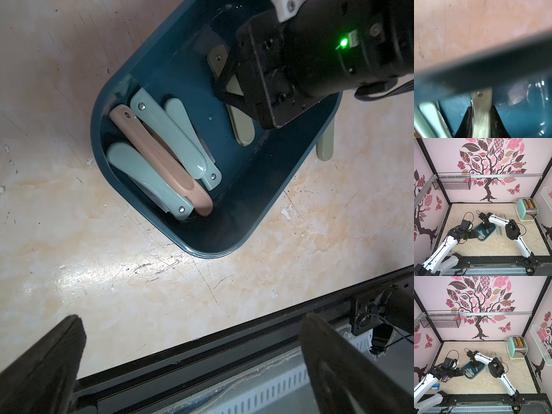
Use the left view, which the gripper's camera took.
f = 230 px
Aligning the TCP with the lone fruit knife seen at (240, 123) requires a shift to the right.
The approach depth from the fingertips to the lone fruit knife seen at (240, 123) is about 199 mm.
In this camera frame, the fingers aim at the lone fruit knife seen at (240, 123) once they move up.
